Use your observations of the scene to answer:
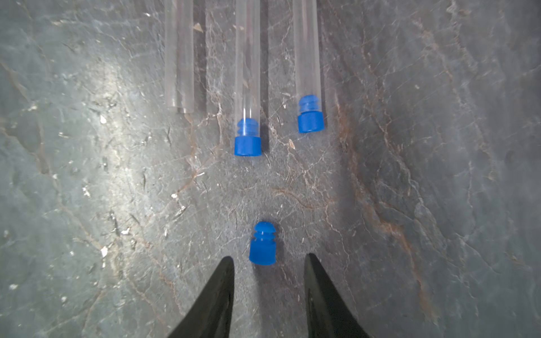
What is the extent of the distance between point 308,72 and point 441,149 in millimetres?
118

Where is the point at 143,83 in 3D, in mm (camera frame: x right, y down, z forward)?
(-73, -44, 112)

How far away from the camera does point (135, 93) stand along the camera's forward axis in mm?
112

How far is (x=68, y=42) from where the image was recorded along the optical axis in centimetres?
10.6

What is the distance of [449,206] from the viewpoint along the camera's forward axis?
0.481 feet

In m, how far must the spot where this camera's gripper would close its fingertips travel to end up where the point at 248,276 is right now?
0.035

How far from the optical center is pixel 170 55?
0.114 metres

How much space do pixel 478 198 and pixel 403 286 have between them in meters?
0.089

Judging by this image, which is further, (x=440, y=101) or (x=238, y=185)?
(x=440, y=101)

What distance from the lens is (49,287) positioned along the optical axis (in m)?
0.106

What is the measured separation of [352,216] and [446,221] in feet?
0.261

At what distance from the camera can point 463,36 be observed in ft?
0.481

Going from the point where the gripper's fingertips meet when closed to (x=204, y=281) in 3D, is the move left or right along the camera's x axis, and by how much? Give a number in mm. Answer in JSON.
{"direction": "left", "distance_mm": 40}

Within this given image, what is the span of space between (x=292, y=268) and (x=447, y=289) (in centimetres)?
12.7

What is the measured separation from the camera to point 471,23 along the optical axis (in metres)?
0.148

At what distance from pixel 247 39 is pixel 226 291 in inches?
5.32

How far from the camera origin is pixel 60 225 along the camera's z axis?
0.107 m

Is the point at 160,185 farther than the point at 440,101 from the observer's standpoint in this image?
No

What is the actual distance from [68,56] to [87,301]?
5.17 inches

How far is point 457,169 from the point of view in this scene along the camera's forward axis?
14.7cm

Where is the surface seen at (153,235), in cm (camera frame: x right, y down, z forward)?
(-6.8, 4.0, 11.4)

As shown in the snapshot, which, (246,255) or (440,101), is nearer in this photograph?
(246,255)

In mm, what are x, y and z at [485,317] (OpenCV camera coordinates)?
(178, 116, 153)

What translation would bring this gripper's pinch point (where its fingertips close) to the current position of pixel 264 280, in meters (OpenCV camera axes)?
(-0.002, 0.021, 0.029)

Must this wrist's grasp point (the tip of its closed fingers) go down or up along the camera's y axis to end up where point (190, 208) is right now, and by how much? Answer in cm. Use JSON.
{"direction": "up", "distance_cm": 2.5}
